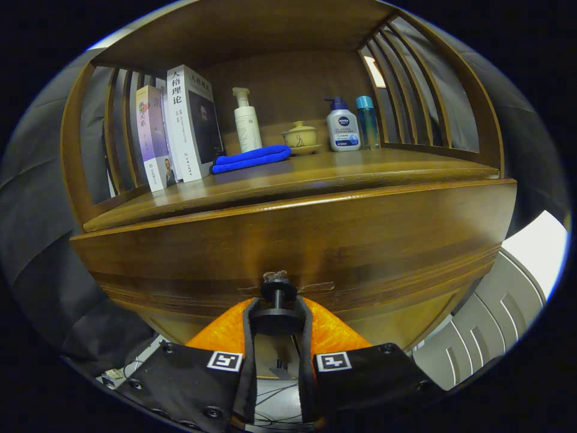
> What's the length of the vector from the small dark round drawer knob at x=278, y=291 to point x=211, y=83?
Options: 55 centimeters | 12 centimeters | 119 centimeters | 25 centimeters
55 centimeters
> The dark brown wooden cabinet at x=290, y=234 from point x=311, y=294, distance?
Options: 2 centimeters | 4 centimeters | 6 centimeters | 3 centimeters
6 centimeters
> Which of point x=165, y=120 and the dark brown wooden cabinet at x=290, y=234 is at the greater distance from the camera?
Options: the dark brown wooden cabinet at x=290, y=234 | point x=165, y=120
point x=165, y=120
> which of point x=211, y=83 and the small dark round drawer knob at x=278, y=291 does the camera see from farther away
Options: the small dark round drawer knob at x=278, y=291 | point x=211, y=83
point x=211, y=83
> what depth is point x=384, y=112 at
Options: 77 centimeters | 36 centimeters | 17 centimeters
36 centimeters
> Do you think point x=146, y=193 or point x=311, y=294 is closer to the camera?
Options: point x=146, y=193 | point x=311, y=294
point x=311, y=294
